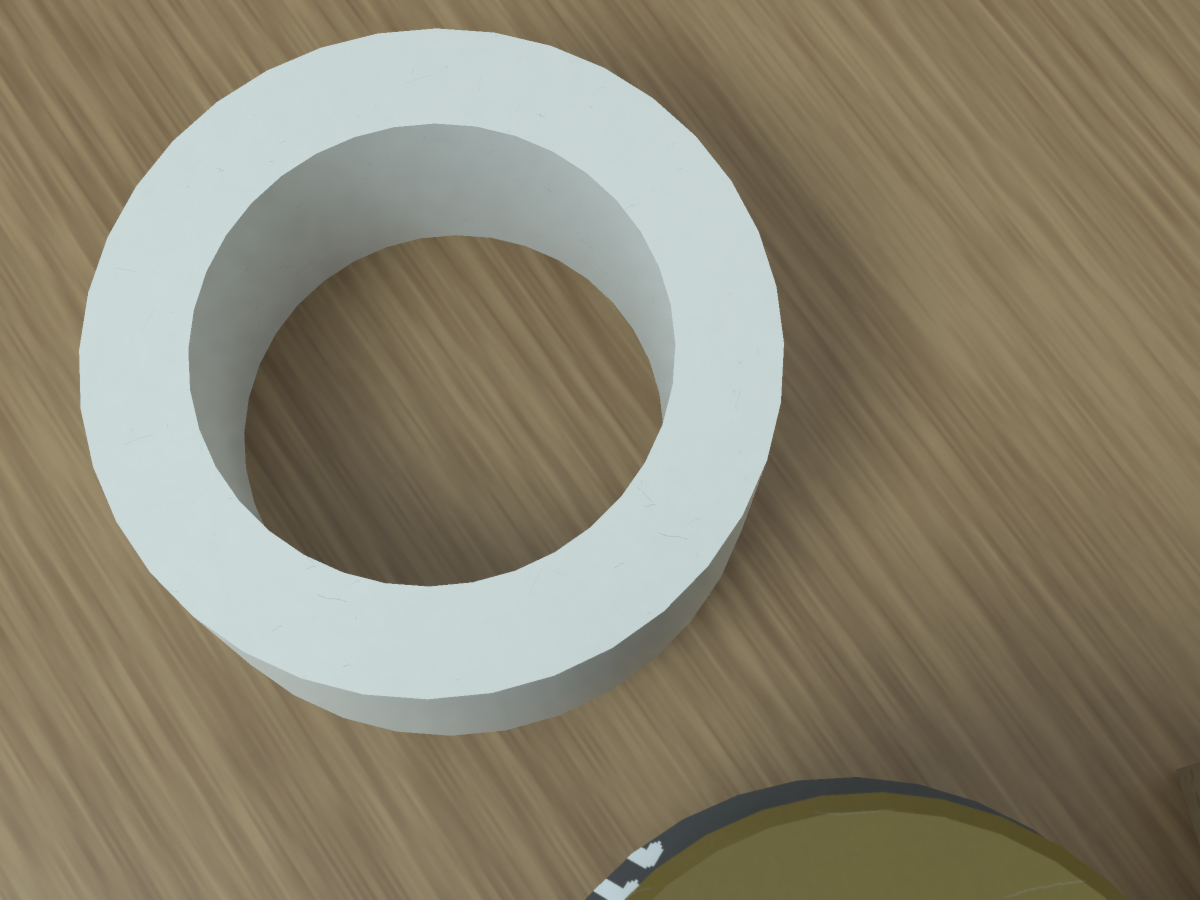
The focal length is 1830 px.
How much farther the surface at (x=633, y=409) is than the surface at (x=719, y=286) from the camera: 4.5 centimeters.
The z-distance from the camera to the surface at (x=956, y=863) is 18.8 centimeters.
The estimated depth of the surface at (x=341, y=31) from the camera is 35.4 centimeters.
Looking through the camera, the surface at (x=1106, y=855) is about 31.4 centimeters away.
The real-world distance between the surface at (x=956, y=863) and the surface at (x=196, y=671) is approximately 17.1 centimeters.
The range from the camera to the surface at (x=196, y=671) is 32.1 centimeters.
